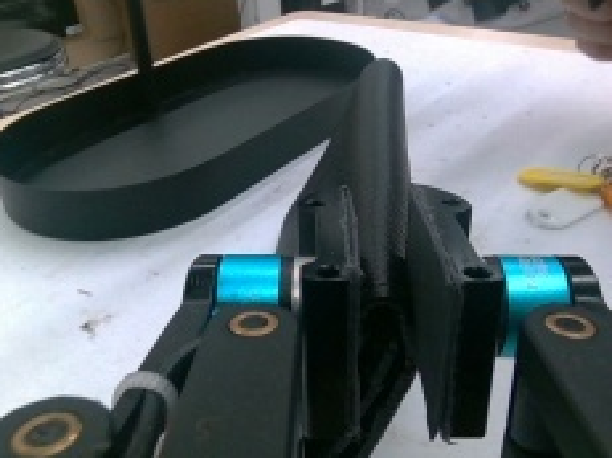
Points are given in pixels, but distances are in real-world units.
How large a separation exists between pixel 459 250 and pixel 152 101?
0.394 meters

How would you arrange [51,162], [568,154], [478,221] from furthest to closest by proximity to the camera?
[51,162] → [568,154] → [478,221]

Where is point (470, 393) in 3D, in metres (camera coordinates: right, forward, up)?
(0.023, 0.080, -0.023)

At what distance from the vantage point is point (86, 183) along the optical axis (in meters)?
0.358

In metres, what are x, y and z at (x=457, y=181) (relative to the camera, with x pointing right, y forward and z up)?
(0.088, 0.333, 0.028)

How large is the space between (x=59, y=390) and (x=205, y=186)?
0.427ft

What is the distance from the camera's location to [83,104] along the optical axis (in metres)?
0.408

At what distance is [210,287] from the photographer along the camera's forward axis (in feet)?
0.280

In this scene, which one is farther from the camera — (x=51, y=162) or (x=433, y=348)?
(x=51, y=162)

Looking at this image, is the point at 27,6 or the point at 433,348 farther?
the point at 27,6

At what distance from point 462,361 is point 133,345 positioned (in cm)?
18.4

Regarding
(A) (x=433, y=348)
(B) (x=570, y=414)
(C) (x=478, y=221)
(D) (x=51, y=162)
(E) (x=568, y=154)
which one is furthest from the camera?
(D) (x=51, y=162)

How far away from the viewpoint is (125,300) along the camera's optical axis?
10.30 inches

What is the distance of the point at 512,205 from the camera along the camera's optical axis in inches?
12.14

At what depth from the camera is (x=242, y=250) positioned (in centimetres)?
28.9

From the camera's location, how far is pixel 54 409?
0.193 feet

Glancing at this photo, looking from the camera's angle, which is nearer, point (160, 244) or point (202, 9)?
point (160, 244)

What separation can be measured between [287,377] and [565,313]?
0.036m

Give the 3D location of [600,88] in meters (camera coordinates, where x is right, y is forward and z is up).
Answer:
(0.234, 0.447, 0.112)

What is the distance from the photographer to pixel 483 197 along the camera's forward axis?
0.317 metres

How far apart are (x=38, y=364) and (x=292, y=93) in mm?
306

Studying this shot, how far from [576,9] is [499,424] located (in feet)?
0.813

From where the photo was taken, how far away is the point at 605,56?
13.42 inches
